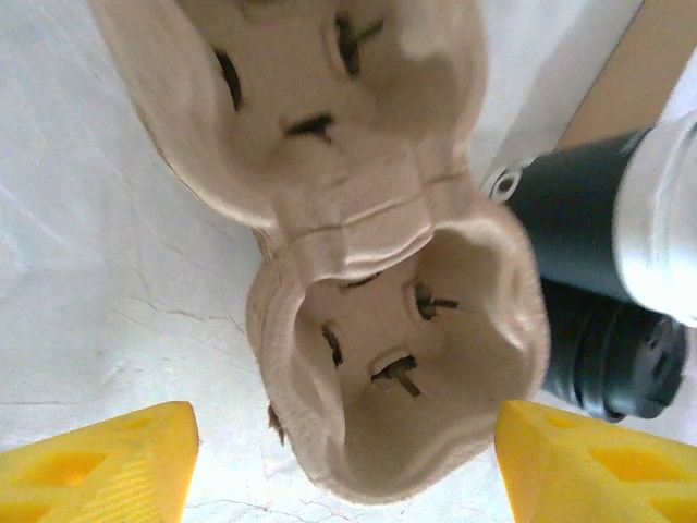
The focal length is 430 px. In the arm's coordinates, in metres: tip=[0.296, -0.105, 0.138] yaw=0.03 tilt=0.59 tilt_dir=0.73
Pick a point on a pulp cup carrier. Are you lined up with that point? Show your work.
Pulp cup carrier: at (393, 327)
Going straight down, the gripper lands at: (279, 366)
Offset right in the image ~ 0.067 m
Offset up in the image ~ -0.004 m
Image right, in the arm's axes = (cos(yaw), sin(yaw)) = (cos(0.03), sin(0.03)) = (1.000, 0.030)
Image up, in the arm's axes = (-sin(yaw), cos(yaw)) = (-0.030, 1.000)
Move = offset right * image right + offset up * image up = 0.067 * (1.000, 0.030) + (-0.004) * (-0.030, 1.000) = (0.067, -0.002) m
New position = tip + move = (0.296, -0.105) + (0.067, -0.002) = (0.363, -0.107) m
Distance to move = sqrt(0.067**2 + (-0.002)**2) = 0.067 m
Lined up (within 0.02 m)? 0.067 >= 0.02, so no
